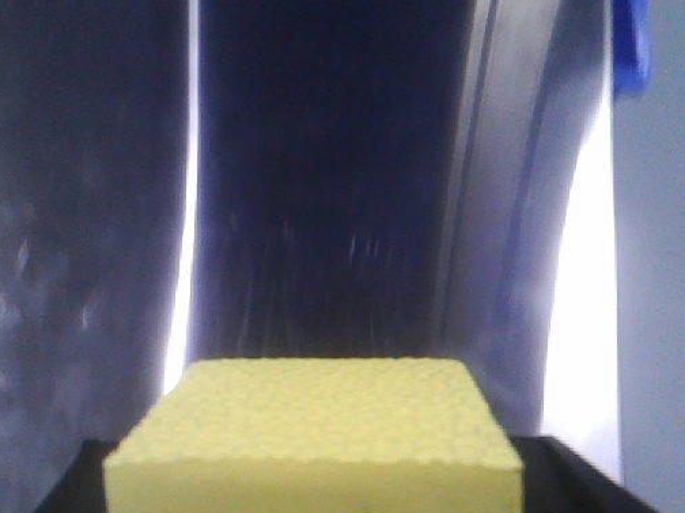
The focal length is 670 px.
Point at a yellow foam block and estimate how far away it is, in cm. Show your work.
Pixel: (306, 504)
Endpoints: (109, 504), (519, 504)
Apparent size = 519 − 109 = 410 px
Actual size ≈ 4.8 cm
Distance = focal length × actual size ÷ apparent size = 670 × 4.8 ÷ 410 = 7.8 cm
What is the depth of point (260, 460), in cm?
7.5
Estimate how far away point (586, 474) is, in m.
0.10
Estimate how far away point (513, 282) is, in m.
0.22
